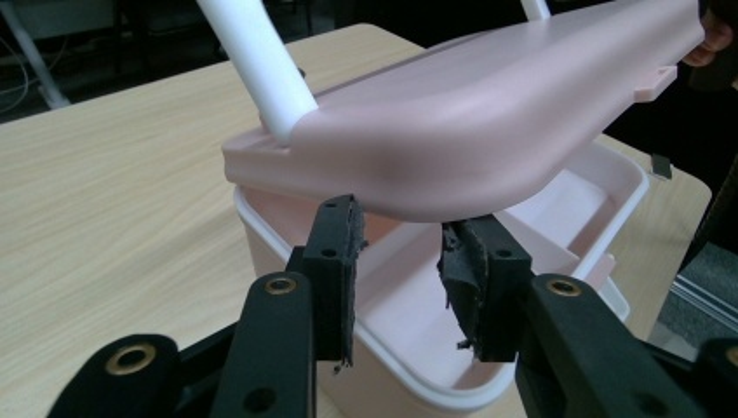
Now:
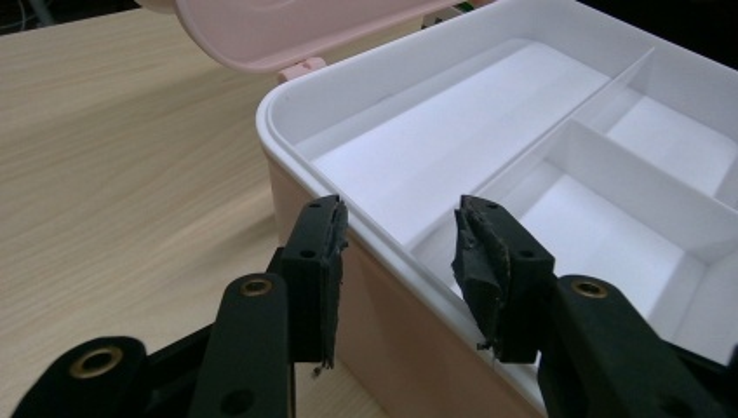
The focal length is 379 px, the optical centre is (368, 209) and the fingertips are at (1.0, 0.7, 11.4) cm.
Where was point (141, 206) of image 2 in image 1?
[146, 256]
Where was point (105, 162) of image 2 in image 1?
[115, 221]
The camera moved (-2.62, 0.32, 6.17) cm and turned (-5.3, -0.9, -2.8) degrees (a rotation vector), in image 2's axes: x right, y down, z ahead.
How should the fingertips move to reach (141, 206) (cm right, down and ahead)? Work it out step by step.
Same point in image 1: (146, 256)
Lens distortion: small
Without the rotation = (146, 256) rotated by (5.3, 0.9, 2.8) degrees = (154, 210)
Parallax in x = 154 − 141 = 13 px
Pixels from centre = 154 − 368 = -214 px
Depth = (focal length × move right − pixels from centre × move ahead) ÷ parallax = (379 × (-2.62) − (-214) × 6.17) ÷ 13 = (-992.98 − (-1320.38)) ÷ 13 = 327.4 ÷ 13 = 25.2 cm
Right of the camera = (x − centre x) × depth ÷ focal length = (141 − 368) × 25.2 ÷ 379 = -15.1 cm
Down from the camera = (y − centre y) × depth ÷ focal length = (206 − 209) × 25.2 ÷ 379 = -0.2 cm
From the fingertips = (right, down, depth) − fingertips = (-15.1, -0.2, 25.2) − (1.0, 0.7, 11.4) = (-16.1, -0.9, 13.8) cm
Would the fingertips close on that exact spot? no
